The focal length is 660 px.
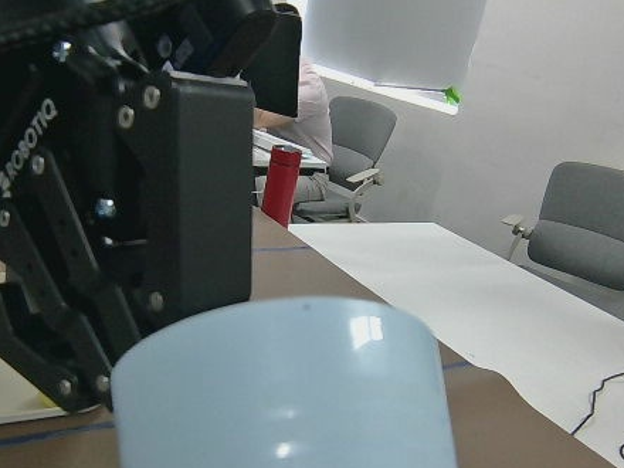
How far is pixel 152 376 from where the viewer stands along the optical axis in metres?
0.13

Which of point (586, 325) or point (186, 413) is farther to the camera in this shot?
point (586, 325)

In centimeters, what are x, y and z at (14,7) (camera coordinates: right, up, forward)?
(-8.8, 6.7, 19.3)

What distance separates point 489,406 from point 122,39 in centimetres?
68.5

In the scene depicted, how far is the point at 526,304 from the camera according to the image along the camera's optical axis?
4.663ft

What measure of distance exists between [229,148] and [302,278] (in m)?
0.87

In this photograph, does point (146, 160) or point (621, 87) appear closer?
point (146, 160)

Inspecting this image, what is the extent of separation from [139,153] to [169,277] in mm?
34

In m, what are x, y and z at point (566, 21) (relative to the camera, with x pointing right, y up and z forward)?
(1.082, 0.902, 2.918)

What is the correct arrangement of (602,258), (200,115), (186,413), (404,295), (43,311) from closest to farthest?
(186,413) < (200,115) < (43,311) < (404,295) < (602,258)

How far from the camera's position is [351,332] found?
0.441ft

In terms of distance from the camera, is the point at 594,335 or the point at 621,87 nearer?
the point at 594,335

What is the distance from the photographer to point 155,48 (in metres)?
0.23

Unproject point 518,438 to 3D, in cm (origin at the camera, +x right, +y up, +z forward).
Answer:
(22.6, -22.5, 72.3)

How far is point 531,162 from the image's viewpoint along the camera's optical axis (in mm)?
3069

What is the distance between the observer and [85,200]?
0.19 m

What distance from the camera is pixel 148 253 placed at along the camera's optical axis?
0.17m

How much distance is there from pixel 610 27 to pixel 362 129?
1136 millimetres

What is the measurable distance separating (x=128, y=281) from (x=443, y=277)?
1.34 meters

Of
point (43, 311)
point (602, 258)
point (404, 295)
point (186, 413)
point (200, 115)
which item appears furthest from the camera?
point (602, 258)

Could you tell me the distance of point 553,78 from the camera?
2975 mm

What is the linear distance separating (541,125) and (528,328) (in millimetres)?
1951

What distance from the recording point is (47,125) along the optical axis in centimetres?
19.7
